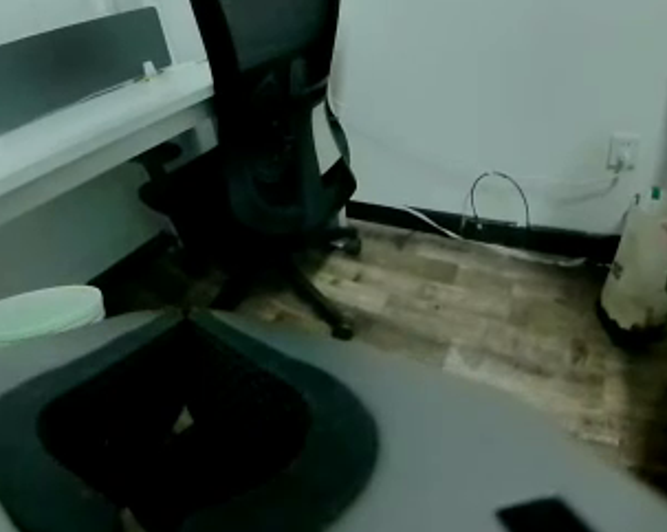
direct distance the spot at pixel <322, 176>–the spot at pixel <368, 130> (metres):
0.48
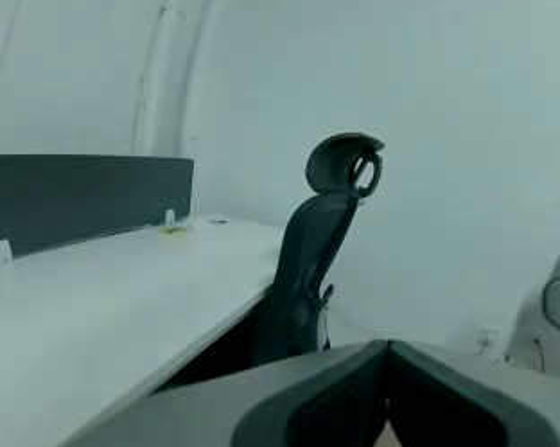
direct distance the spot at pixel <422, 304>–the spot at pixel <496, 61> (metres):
1.15
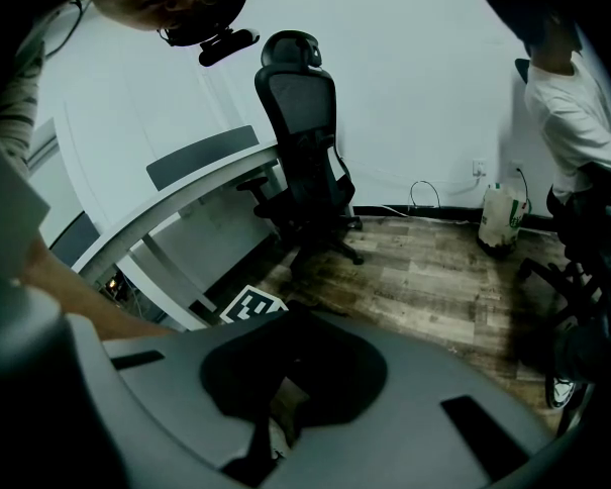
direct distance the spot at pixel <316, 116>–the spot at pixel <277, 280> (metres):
0.98
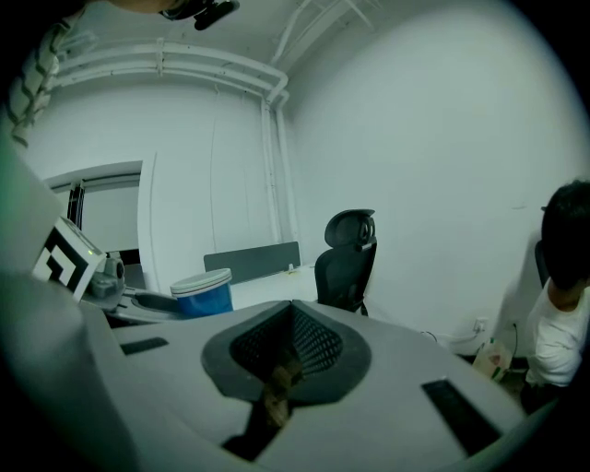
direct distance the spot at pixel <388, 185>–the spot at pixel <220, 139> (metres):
1.46
